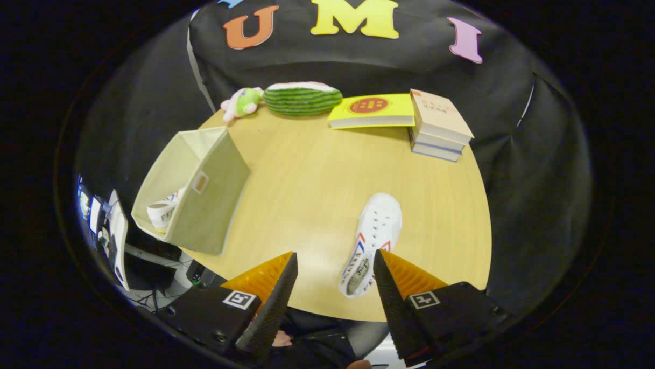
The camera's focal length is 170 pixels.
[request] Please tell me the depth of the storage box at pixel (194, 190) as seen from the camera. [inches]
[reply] 9.3 in
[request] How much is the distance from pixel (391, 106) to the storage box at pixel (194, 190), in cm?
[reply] 56.0 cm
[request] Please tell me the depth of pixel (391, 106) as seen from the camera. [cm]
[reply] 45.7 cm
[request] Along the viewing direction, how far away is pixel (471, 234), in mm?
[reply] 295 mm
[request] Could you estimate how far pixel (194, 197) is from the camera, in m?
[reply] 0.236 m
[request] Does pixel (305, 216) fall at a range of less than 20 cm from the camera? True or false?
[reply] false
